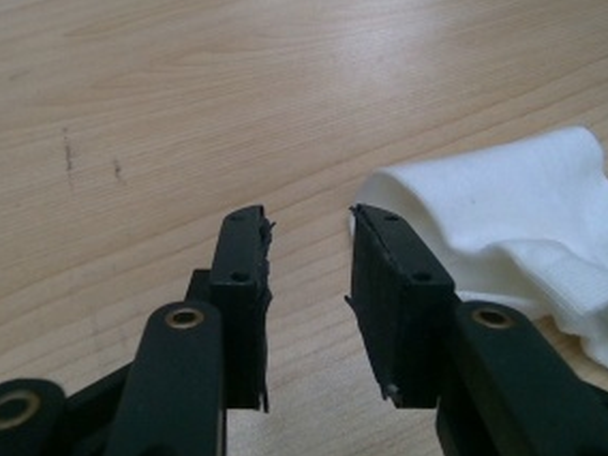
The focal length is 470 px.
> Give me the depth of the surface at (210, 3).
0.271 m
> Give me the depth of the surface at (277, 144).
0.209 m
> Give me the depth of the surface at (236, 397).
0.079 m
> Give me the depth of the surface at (407, 185).
0.157 m
> Give me the depth of the surface at (219, 114).
0.219 m
> Give me the depth of the surface at (502, 422).
0.058 m
> 0.5 m — is the surface at (416, 116) closer than that to the camera? Write 1 for yes and 0 for no.
1
